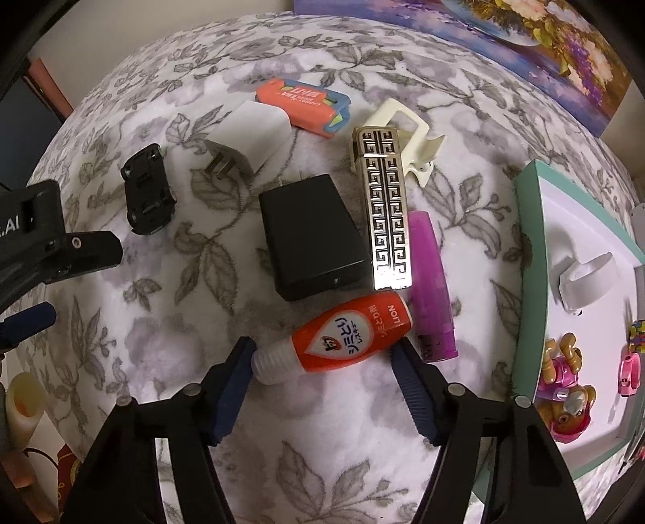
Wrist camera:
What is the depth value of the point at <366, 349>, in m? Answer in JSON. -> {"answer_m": 0.099}
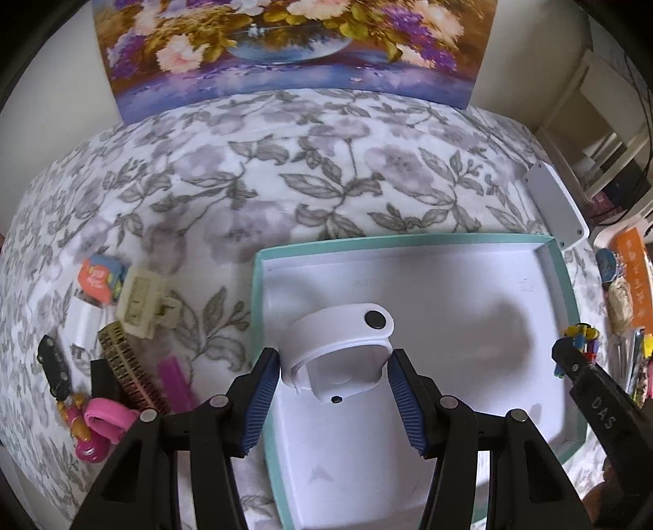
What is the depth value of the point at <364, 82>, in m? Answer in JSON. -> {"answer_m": 0.268}
